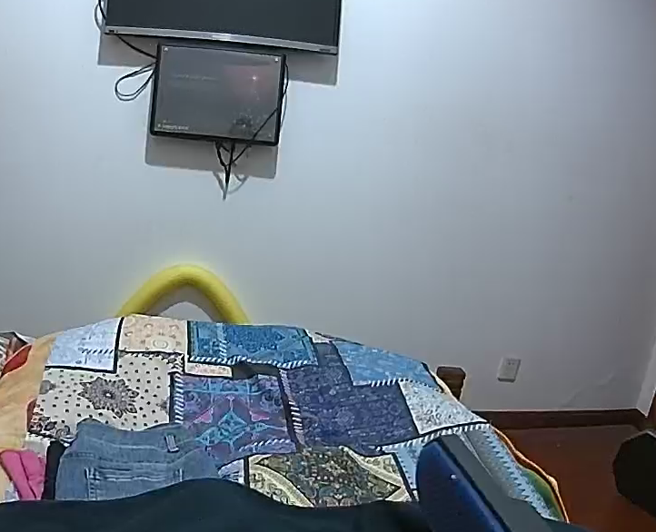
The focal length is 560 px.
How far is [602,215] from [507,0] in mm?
912

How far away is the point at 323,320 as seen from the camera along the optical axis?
1.944m

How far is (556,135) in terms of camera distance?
1.995 metres

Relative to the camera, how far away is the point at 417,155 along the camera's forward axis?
1.891m

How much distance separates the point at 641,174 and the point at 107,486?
2.327 metres

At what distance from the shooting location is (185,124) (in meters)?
1.626

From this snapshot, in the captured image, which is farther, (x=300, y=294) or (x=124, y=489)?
(x=300, y=294)

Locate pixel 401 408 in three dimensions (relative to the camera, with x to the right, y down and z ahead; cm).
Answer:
(13.4, 24.3, 95.4)

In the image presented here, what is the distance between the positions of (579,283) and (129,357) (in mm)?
1850

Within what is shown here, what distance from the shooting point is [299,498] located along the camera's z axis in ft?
2.160

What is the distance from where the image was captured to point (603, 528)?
4.967ft

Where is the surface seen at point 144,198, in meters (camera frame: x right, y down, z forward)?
(-0.586, -0.222, 1.725)

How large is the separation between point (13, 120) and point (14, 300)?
2.046ft

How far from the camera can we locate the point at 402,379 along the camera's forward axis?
1.020m

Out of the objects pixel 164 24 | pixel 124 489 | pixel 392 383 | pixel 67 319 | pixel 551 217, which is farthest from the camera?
pixel 551 217

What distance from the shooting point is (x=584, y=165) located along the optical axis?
6.726 feet

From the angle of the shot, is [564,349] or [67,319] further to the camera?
[564,349]

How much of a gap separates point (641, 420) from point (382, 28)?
6.782 feet

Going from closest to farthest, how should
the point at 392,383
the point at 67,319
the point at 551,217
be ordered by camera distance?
the point at 392,383
the point at 67,319
the point at 551,217

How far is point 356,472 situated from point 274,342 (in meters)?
0.421

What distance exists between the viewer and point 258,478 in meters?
0.668

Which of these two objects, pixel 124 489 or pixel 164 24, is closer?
pixel 124 489

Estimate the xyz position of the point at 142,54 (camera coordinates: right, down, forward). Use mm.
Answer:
(-563, -684, 1628)
